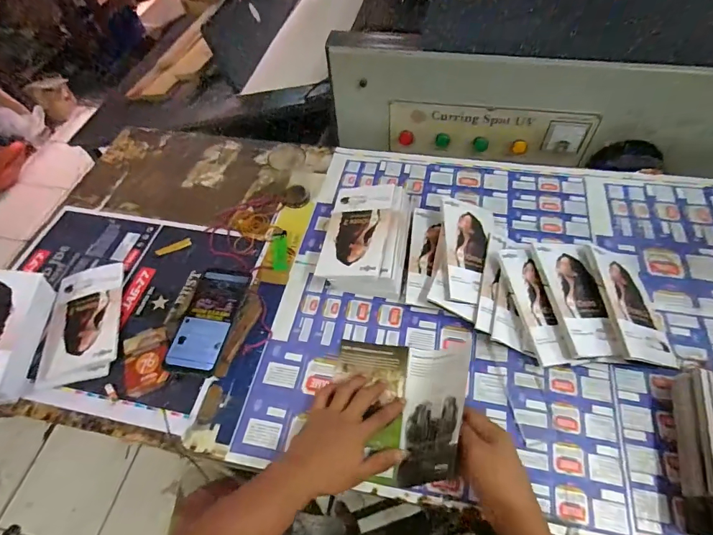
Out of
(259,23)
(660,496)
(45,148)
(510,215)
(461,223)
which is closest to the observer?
(660,496)

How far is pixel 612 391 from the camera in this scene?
53.0 centimetres

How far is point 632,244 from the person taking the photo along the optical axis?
0.65m

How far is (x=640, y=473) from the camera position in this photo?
1.584ft

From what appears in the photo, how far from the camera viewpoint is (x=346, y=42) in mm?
717

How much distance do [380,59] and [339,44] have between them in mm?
78

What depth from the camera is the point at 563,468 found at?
1.581 ft

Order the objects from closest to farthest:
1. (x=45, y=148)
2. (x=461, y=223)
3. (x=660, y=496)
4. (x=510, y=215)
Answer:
(x=660, y=496) → (x=461, y=223) → (x=510, y=215) → (x=45, y=148)

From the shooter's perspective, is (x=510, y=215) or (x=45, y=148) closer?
(x=510, y=215)

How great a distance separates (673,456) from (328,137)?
34.22 inches

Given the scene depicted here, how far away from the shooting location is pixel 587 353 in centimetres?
52.4

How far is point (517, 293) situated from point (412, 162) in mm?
354

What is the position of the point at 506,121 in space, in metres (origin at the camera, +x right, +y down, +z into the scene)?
(0.289, -0.282, 0.768)

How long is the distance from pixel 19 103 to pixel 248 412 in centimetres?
221.9

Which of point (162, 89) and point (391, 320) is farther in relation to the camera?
point (162, 89)

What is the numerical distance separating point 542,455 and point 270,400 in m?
0.35

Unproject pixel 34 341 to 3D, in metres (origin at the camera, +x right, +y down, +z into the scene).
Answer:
(-0.468, 0.107, 0.589)

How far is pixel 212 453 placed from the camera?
0.51 metres

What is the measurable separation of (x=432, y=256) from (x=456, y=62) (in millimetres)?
370

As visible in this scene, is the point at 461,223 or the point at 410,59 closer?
the point at 461,223

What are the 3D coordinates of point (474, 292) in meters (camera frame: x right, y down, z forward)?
(0.176, 0.037, 0.593)

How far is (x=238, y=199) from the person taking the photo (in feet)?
2.50

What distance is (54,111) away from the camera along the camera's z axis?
2062mm
